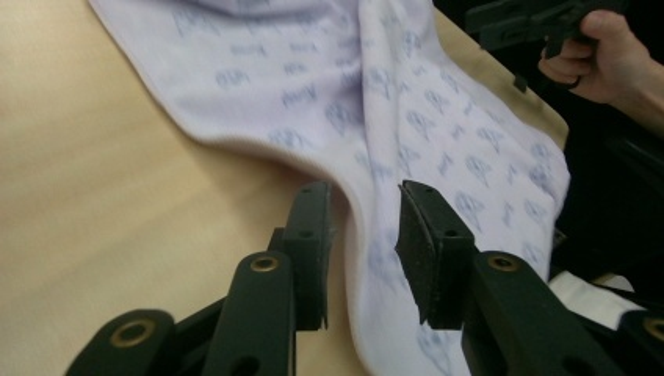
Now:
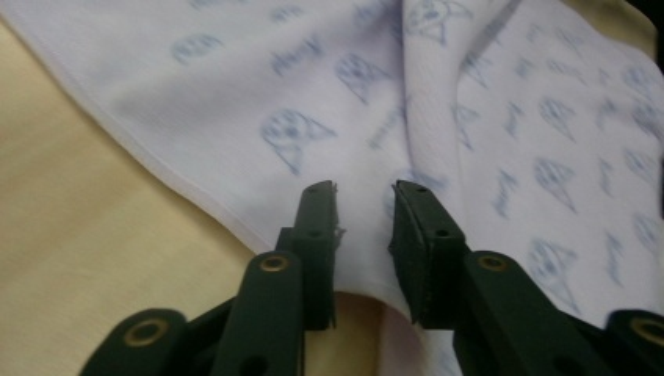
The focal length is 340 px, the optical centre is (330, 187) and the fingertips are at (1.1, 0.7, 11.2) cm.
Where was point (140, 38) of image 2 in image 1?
[196, 64]
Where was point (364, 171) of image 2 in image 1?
[342, 184]
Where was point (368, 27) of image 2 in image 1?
[350, 88]
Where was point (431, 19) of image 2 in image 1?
[378, 83]
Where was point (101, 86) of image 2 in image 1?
[168, 88]
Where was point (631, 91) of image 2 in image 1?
[536, 161]
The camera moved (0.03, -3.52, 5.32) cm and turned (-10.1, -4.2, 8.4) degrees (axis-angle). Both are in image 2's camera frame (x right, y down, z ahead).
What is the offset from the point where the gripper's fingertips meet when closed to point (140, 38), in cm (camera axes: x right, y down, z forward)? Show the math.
In image 1: (196, 64)
Lens distortion: small
Without the rotation = (196, 64) rotated by (10.1, 4.2, -8.4) degrees = (193, 17)
Disparity in x = 193 - 140 = 53 px
Pixels from centre = 193 - 330 = -137 px
Depth = (focal length × move right - pixels from centre × move ahead) / disparity = (340 × 0.03 - (-137) × 5.32) / 53 = (10.2 - (-728.84)) / 53 = 739.04 / 53 = 13.9 cm
Right of the camera ≈ -7.9 cm
Down from the camera ≈ -6.2 cm
Offset = (right, down, depth) - fingertips = (-7.9, -6.2, 13.9) - (1.1, 0.7, 11.2) = (-9.0, -6.9, 2.7) cm
Would closing now pinch that exact spot? no
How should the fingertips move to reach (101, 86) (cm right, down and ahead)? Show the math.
In image 1: (168, 88)
Lens distortion: small
Without the rotation = (168, 88) rotated by (10.1, 4.2, -8.4) degrees = (171, 48)
Disparity in x = 171 - 101 = 70 px
Pixels from centre = 171 - 330 = -159 px
Depth = (focal length × move right - pixels from centre × move ahead) / disparity = (340 × 0.03 - (-159) × 5.32) / 70 = (10.2 - (-845.88)) / 70 = 856.08 / 70 = 12.2 cm
Right of the camera = (x - centre x) × depth / focal length = (101 - 330) × 12.2 / 340 = -8.2 cm
Down from the camera = (y - centre y) × depth / focal length = (86 - 187) × 12.2 / 340 = -3.6 cm
Offset = (right, down, depth) - fingertips = (-8.2, -3.6, 12.2) - (1.1, 0.7, 11.2) = (-9.3, -4.3, 1.0) cm
Would closing now pinch that exact spot? no
